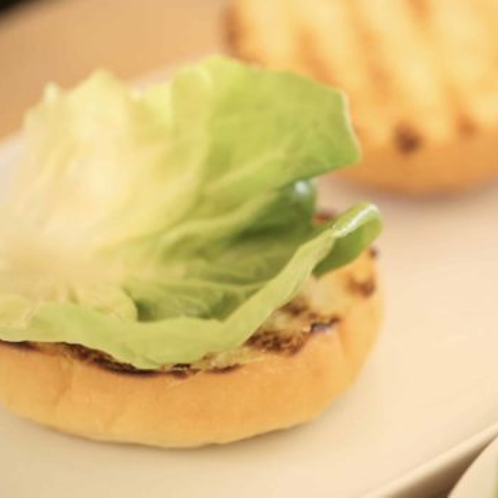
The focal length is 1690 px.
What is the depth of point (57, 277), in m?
0.455
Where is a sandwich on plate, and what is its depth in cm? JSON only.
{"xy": [169, 261], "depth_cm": 46.3}
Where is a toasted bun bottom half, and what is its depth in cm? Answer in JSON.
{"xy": [192, 393], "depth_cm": 43.8}
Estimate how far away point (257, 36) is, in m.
0.549
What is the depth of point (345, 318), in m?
0.456
